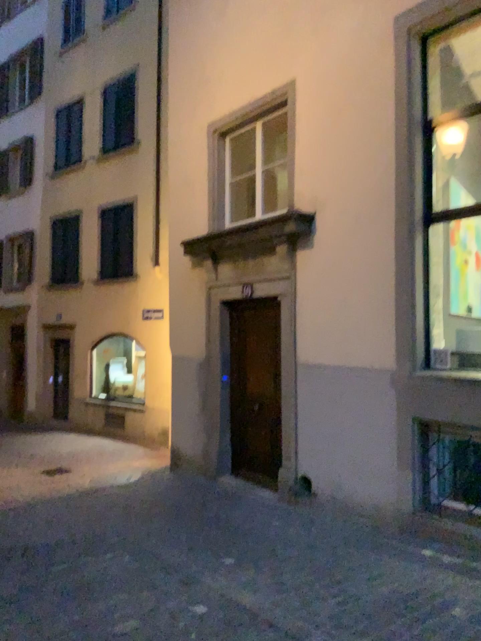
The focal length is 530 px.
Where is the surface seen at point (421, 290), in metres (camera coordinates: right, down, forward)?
(1.59, -0.20, 4.66)

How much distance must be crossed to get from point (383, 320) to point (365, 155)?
60.9 inches

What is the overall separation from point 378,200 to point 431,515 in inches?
110

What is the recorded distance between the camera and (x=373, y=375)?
4859 millimetres

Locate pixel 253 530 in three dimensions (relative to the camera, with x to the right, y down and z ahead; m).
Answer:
(0.11, 1.84, 4.50)

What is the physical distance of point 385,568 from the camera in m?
3.67

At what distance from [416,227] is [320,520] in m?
2.70

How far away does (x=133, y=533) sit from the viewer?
455 centimetres

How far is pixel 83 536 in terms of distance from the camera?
14.8ft

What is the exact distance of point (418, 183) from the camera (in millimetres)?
4641

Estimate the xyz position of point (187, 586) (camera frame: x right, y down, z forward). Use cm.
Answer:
(-34, 179, 349)

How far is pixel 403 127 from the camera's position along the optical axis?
4.67m

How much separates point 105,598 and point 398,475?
267 centimetres

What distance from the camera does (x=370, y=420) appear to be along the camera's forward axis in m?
4.88

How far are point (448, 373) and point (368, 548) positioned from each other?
1.56 metres

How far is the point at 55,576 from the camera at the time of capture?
3.70 meters

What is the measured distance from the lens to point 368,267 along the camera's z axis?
16.1 feet
